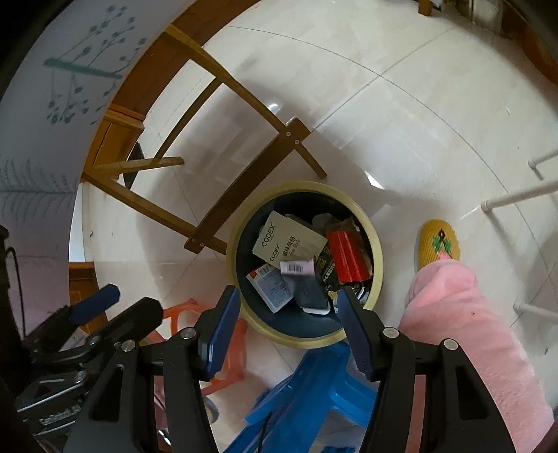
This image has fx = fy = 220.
**Quick one: the orange stool at <235, 355> nearer the lens than point <409, 175>?
A: No
B: Yes**
A

**how far away is point <431, 195> from the camera in this shot
A: 8.4 inches
B: 16.7 inches**
B

**Which object lies further away from the lens, point <268, 284> or point <230, 374>?
A: point <268, 284>
B: point <230, 374>**
B

